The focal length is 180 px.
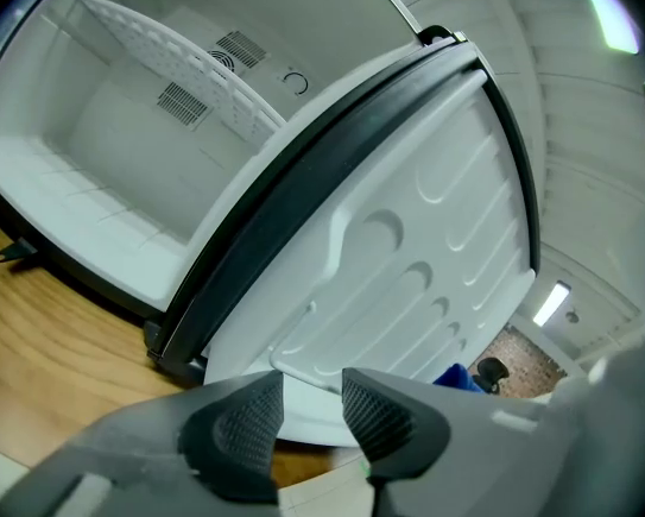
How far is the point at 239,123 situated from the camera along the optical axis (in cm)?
22.7

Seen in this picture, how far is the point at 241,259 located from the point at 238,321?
0.134 ft

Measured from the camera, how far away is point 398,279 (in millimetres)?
150

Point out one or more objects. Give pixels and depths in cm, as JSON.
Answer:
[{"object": "door", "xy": [424, 245], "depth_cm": 14.7}]

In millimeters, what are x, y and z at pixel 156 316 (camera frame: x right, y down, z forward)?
(-173, 57, 137)

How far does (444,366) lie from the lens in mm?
223

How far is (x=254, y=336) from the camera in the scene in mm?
79

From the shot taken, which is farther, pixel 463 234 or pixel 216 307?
pixel 463 234

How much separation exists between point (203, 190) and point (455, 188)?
370 mm

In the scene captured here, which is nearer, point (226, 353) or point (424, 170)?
point (226, 353)

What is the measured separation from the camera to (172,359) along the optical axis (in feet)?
0.358

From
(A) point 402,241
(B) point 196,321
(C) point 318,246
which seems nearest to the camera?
(C) point 318,246

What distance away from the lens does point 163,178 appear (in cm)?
24.5

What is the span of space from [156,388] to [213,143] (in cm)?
36.9

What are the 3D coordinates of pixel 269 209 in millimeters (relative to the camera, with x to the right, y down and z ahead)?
(-32, -30, 104)

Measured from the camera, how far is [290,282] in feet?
0.283

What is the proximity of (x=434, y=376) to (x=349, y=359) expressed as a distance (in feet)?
0.585

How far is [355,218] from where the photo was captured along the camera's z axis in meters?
0.125
